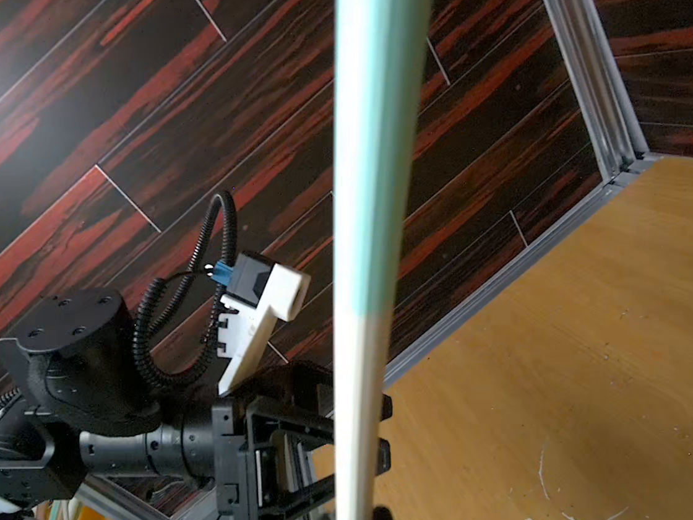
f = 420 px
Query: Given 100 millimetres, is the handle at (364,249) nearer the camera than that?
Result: Yes.
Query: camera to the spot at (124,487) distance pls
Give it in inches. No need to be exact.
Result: 28 inches.
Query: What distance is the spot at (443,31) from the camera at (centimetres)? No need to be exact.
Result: 61 centimetres.
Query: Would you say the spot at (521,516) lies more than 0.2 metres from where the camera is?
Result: Yes.
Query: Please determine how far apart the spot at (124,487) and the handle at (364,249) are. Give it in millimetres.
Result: 859 millimetres.
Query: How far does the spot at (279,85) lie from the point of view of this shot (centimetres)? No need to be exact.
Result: 58 centimetres.
